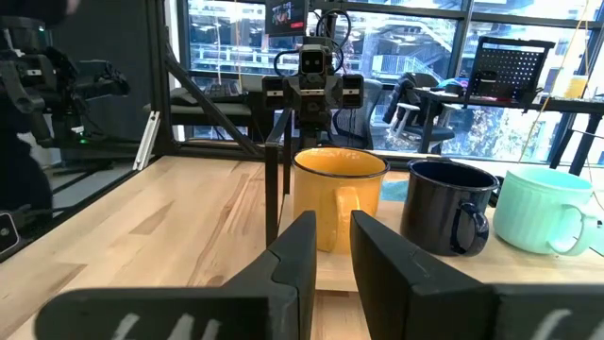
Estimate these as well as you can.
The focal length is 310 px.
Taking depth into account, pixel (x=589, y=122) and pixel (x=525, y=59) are 1.06 m apart.
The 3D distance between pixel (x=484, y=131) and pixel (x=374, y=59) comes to 1.62 m.
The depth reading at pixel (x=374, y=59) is 3.56 m.
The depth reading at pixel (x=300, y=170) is 0.32 m.
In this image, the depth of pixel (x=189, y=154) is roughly 0.76 m.
